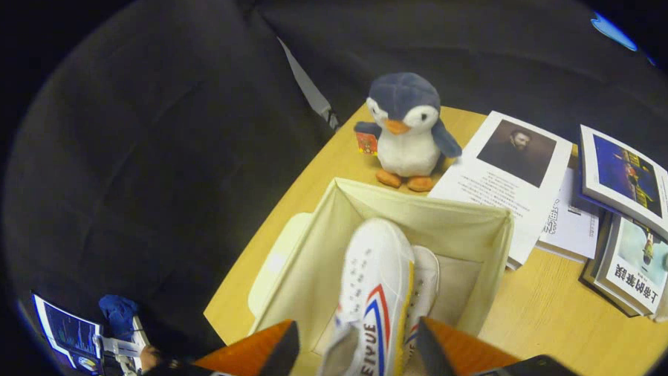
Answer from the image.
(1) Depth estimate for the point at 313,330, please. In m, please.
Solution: 0.292 m
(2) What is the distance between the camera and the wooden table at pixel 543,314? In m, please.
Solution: 0.198 m
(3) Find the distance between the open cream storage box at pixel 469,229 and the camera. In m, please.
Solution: 0.221 m
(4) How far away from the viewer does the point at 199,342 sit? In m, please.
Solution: 0.821 m
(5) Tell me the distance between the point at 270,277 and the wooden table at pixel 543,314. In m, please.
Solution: 0.473 m
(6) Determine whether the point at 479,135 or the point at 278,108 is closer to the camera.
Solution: the point at 479,135
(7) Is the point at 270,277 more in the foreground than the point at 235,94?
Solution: yep
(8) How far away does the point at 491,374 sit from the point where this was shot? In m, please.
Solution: 0.046 m
